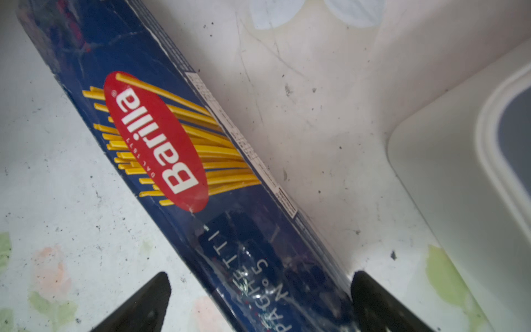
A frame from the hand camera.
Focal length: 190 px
Along the gripper's pointing direction, the dark blue pack seen at (172, 144) lies ahead of the fingertips by 2.9 cm.
Distance from the fingertips to the white scale seen at (460, 187): 9.6 cm.
The horizontal and vertical correction to target the dark blue pack seen at (172, 144) is 4.3 cm to the left and 5.9 cm up.
